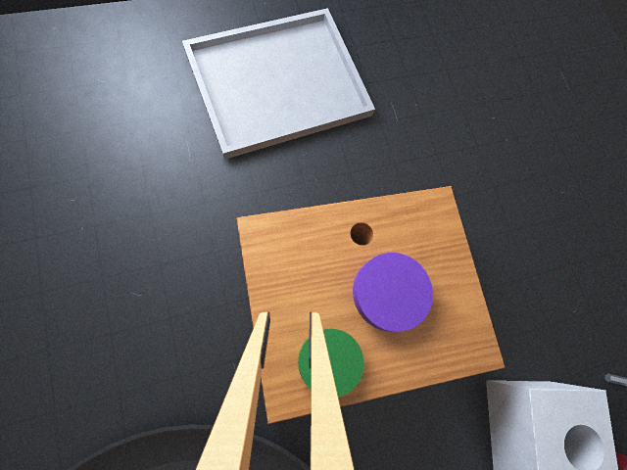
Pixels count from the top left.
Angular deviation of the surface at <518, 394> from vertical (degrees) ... 0
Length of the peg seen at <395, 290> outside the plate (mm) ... 10
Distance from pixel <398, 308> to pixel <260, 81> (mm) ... 221
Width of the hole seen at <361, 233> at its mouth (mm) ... 15
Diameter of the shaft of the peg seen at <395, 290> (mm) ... 47
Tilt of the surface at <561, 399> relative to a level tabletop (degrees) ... 0
